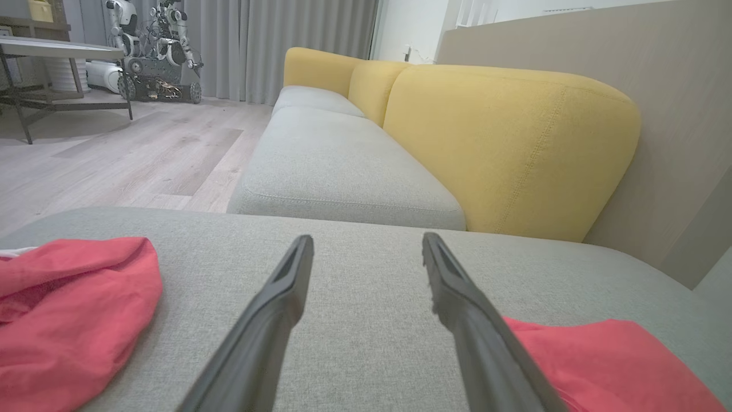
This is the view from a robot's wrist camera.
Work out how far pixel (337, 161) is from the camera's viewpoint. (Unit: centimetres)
Roughly 71.7 cm.
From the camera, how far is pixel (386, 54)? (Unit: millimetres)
Roughly 2591 mm.
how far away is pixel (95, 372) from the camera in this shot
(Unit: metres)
Roughly 0.164 m.
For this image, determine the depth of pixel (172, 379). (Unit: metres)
Roughly 0.189 m.
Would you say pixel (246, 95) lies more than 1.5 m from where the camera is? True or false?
True.
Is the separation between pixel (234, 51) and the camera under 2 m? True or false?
False.
